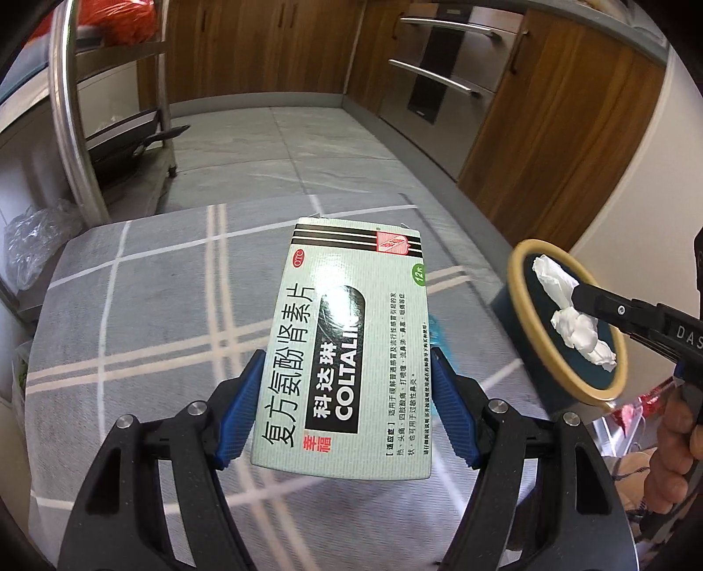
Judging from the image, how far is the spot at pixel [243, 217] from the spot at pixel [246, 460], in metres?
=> about 0.23 metres
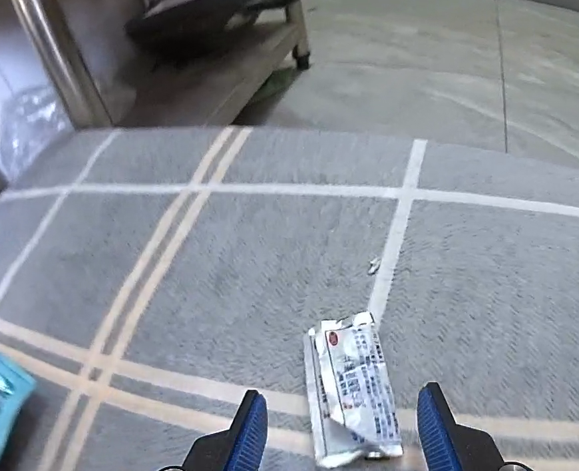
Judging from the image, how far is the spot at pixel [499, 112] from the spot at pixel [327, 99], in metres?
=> about 0.31 metres
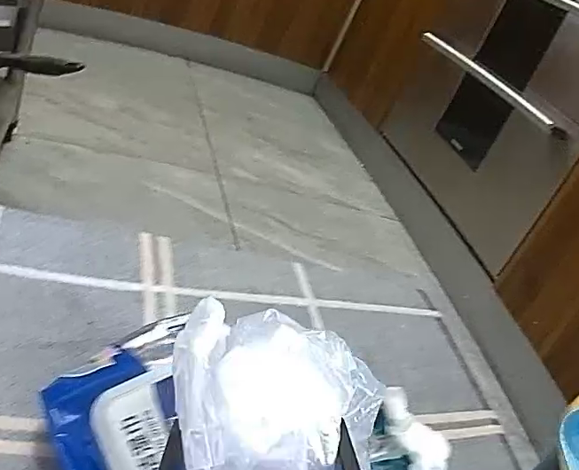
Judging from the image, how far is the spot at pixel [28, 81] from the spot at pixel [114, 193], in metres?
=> about 0.48 metres
